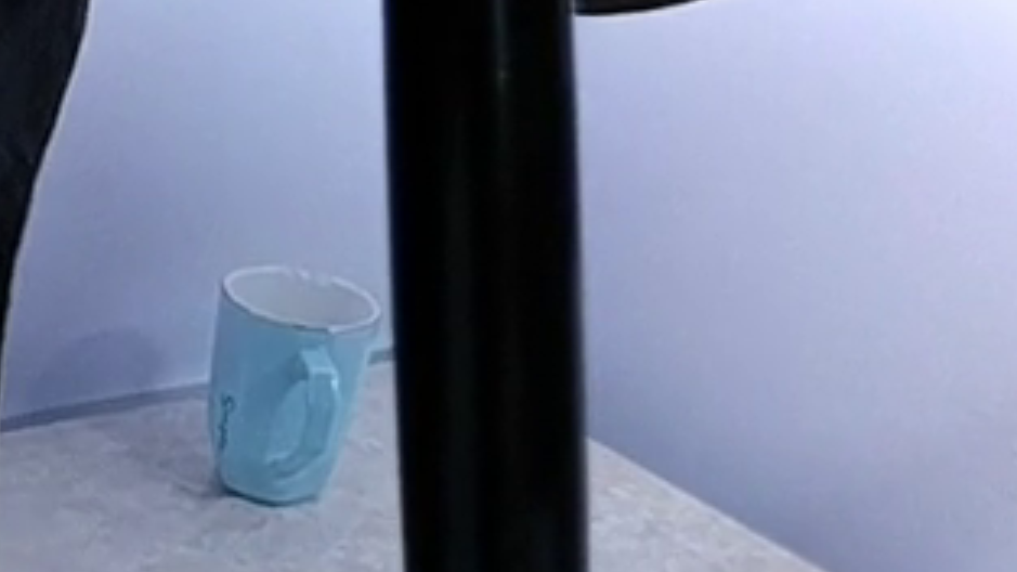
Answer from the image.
the pale blue mug @ (297, 329) span (centimetres) ... 12.7
the pale blue mug @ (297, 329) span across (centimetres) ... 7.8
depth at the pale blue mug @ (297, 329) (centimetres) ... 56.0
